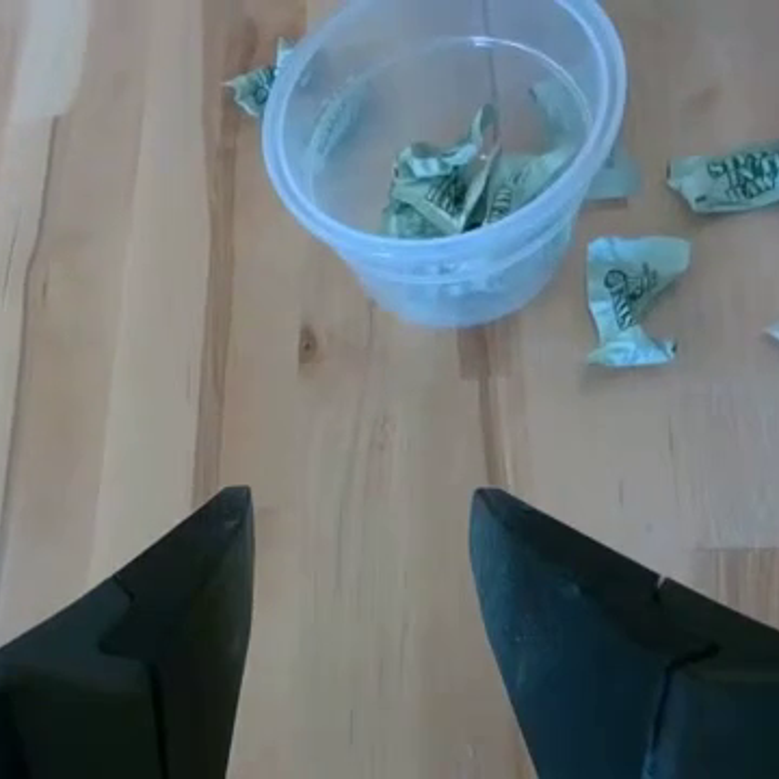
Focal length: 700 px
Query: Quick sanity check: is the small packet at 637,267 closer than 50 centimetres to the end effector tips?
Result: Yes.
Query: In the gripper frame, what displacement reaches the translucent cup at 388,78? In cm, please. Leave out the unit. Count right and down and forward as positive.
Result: [2.1, -7.7, 17.8]
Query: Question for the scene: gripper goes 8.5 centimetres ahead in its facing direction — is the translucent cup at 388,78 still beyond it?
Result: Yes.
